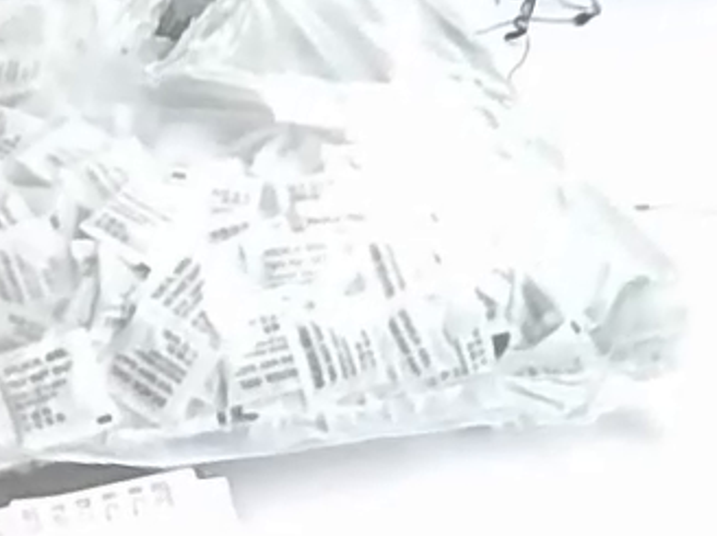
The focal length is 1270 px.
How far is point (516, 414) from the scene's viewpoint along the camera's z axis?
0.569m

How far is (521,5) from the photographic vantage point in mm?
981

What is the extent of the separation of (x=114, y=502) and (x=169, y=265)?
0.333 ft

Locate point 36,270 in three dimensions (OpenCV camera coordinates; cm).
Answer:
(-13.5, 0.1, 52.2)

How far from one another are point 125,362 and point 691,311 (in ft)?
0.881

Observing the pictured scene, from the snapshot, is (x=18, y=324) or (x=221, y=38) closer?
(x=18, y=324)

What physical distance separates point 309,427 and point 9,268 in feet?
0.466

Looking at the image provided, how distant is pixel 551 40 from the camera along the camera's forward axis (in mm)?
943

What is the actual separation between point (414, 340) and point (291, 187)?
8.8cm

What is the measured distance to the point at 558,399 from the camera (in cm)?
57.6

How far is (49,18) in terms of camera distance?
66.3 centimetres

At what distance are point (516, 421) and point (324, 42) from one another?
0.730 feet

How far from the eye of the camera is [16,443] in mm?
492

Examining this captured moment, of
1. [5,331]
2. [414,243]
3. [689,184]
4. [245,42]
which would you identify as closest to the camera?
[5,331]

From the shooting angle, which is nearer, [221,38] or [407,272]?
[407,272]

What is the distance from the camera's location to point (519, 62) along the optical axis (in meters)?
0.923

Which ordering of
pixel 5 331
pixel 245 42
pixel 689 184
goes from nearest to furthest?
pixel 5 331 < pixel 245 42 < pixel 689 184

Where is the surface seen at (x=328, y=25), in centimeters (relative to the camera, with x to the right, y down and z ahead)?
(-1.6, -12.7, 67.8)

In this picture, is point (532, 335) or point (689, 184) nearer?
point (532, 335)

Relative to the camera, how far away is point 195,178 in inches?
22.39

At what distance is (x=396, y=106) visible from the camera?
0.621 metres

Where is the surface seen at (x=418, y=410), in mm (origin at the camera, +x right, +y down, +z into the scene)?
(25, 61, 548)

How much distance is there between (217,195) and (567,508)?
0.201 meters
